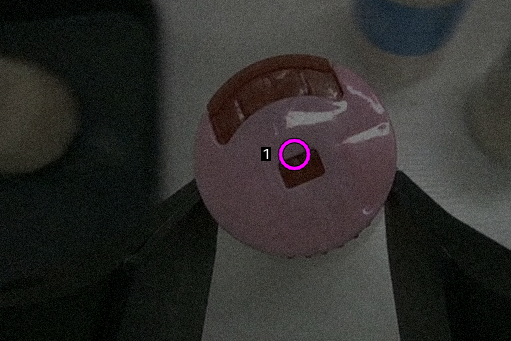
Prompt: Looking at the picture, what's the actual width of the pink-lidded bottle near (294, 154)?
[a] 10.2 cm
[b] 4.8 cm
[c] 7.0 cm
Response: b

